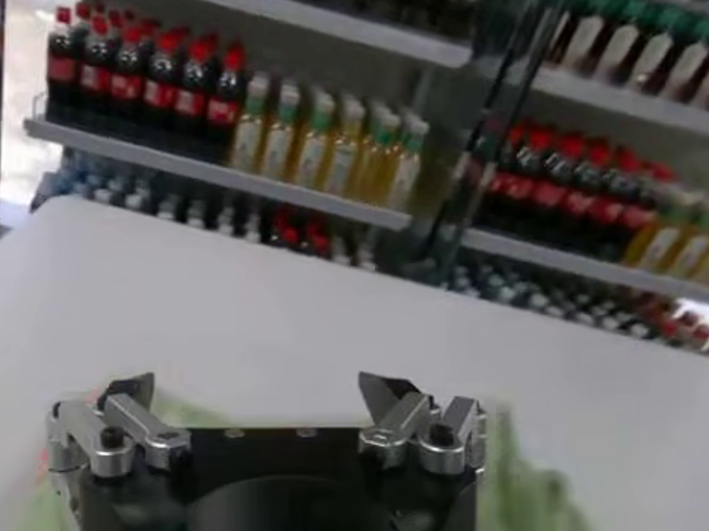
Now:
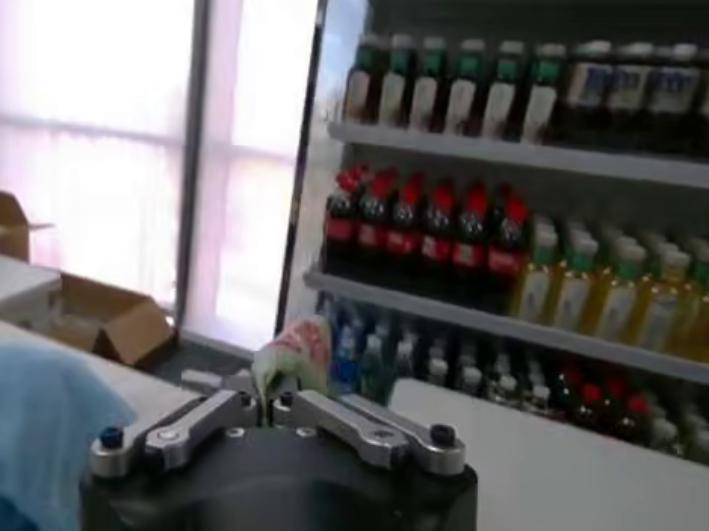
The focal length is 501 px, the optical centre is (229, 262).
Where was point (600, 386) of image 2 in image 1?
[299, 230]
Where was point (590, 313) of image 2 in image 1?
[290, 163]
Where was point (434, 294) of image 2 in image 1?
[158, 144]
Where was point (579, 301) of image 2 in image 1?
[283, 152]
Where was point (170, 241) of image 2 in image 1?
out of view
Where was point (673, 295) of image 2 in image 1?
[351, 146]
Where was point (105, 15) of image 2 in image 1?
out of view
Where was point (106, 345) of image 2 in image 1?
out of view
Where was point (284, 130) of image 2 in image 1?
out of view
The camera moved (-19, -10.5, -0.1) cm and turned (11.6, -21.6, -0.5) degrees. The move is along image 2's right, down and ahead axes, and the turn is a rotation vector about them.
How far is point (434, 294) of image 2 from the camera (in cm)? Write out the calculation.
Same point in image 1: (158, 144)
Lens distortion: small
With the camera's turn undone = (158, 144) rotated by (-11.6, 21.6, 0.5) degrees = (350, 248)
Disparity in x = 350 - 434 = -84 px
Pixels from centre = 350 - 229 = 121 px
Depth = (focal length * move right - pixels from centre * move ahead) / disparity = (501 * (-19) - 121 * (-0.1)) / (-84) = (-9519 - (-12.1)) / (-84) = -9506.9 / (-84) = 113.2 cm
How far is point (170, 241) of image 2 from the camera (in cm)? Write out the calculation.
Same point in image 1: out of view, so can't triangulate
Estimated depth ~ 215.2 cm
